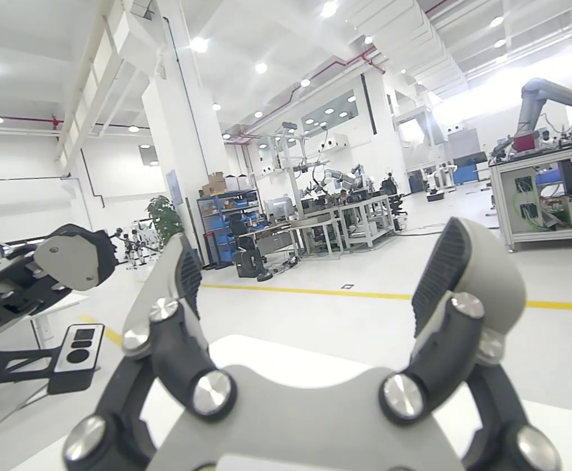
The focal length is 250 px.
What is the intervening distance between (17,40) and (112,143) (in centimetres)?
265.9

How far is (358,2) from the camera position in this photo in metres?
3.696

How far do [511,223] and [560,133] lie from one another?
1115 millimetres

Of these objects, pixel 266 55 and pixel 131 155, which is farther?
pixel 131 155

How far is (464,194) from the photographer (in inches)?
227.93

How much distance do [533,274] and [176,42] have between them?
5997 mm

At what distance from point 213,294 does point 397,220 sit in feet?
11.480

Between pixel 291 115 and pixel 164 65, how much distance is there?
3486 mm

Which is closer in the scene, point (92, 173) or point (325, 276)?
point (325, 276)

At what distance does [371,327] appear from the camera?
188.9 cm

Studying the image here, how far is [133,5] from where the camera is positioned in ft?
12.554

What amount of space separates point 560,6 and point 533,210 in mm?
5684

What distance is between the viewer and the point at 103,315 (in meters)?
3.887

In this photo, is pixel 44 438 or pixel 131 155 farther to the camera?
pixel 131 155

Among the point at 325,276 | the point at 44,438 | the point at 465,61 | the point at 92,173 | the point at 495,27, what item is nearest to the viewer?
the point at 44,438

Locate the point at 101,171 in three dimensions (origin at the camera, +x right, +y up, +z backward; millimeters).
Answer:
(-4684, 1704, -6865)

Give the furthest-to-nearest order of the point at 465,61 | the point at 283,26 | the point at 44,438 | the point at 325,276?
the point at 465,61 → the point at 283,26 → the point at 325,276 → the point at 44,438

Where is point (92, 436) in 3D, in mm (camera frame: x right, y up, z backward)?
(-42, -44, -64)

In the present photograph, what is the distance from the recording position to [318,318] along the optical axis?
2.281 metres

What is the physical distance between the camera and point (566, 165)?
2.226 meters

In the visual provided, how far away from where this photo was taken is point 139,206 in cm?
705.6

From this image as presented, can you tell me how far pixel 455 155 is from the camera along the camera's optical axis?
5916mm

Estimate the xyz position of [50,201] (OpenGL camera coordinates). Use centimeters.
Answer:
(-570.7, 89.7, -673.2)
